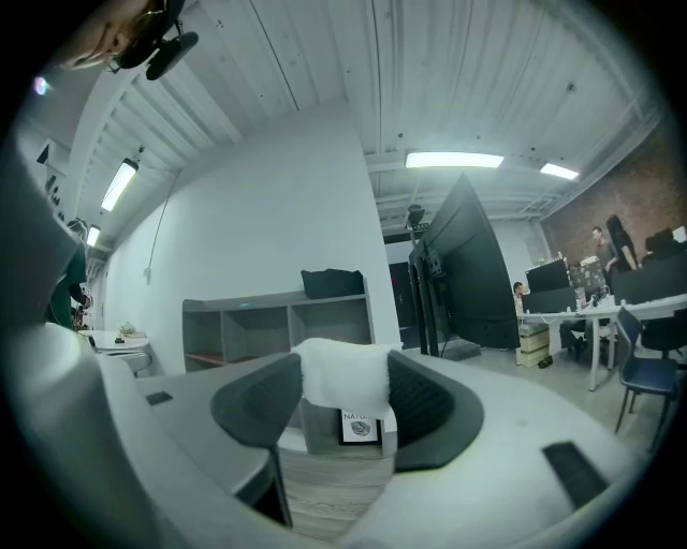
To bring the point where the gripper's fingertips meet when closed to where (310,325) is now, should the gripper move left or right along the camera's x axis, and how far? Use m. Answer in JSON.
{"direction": "left", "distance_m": 0.128}

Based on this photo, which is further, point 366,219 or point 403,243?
point 403,243

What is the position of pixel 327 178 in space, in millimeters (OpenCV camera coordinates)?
(-88, -469, 765)

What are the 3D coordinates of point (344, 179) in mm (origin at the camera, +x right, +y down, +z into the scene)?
(-4, -452, 750)

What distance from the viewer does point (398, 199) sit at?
2.279m

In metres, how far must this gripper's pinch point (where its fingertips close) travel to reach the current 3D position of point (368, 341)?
0.517

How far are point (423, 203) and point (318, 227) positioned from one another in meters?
2.294

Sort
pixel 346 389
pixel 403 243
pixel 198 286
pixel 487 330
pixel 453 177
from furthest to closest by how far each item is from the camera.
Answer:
1. pixel 403 243
2. pixel 453 177
3. pixel 198 286
4. pixel 487 330
5. pixel 346 389

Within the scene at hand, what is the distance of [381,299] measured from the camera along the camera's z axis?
59.4 centimetres

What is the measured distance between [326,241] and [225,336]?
22.56 inches

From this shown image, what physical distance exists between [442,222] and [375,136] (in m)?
1.341

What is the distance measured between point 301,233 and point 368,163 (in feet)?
4.749

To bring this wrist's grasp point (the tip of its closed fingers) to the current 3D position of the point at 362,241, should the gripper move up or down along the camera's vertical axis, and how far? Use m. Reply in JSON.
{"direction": "up", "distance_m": 0.167}

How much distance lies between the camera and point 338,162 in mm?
786

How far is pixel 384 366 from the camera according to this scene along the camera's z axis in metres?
0.101

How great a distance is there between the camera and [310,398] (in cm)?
10.3

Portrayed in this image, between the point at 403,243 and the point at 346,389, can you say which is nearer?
the point at 346,389

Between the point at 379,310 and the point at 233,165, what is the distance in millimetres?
1407

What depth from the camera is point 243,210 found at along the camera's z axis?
0.804m

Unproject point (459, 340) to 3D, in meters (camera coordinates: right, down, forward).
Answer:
(2.397, 1.491, 2.778)

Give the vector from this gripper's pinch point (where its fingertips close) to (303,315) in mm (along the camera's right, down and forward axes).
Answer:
(-152, 125, 482)

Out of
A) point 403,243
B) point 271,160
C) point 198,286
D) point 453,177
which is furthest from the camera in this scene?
point 403,243

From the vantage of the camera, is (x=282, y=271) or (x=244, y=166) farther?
(x=244, y=166)

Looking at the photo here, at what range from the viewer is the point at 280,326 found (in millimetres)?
632

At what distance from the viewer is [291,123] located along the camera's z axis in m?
0.984

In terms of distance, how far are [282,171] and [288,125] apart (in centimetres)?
57.6

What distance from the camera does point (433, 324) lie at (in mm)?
855
